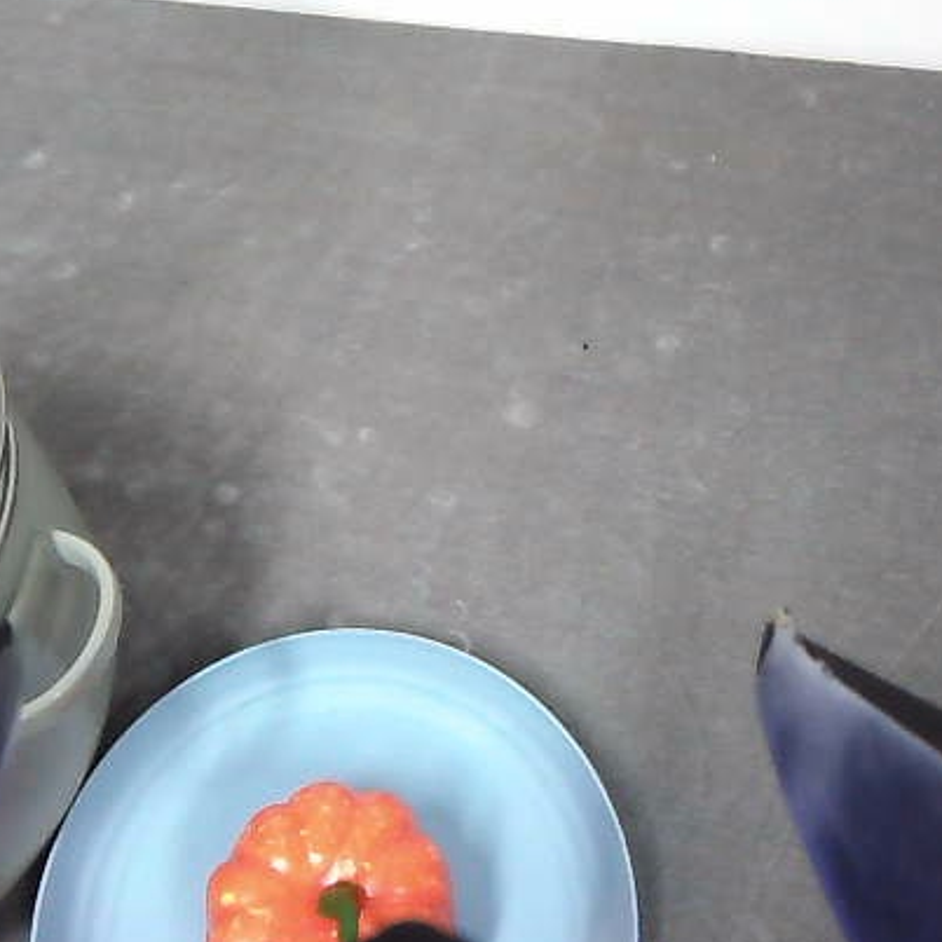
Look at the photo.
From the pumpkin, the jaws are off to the right as seen in the photo.
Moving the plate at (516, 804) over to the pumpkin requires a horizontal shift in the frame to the left.
